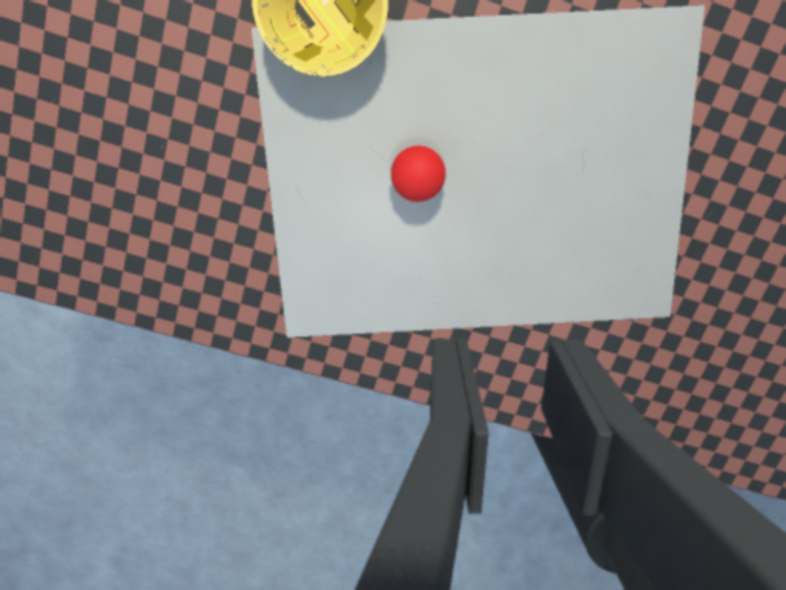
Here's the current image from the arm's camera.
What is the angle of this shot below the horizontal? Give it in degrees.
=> 72 degrees
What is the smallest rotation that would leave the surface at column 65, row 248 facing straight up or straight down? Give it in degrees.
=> 0 degrees
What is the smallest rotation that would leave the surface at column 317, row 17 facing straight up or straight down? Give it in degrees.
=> 0 degrees
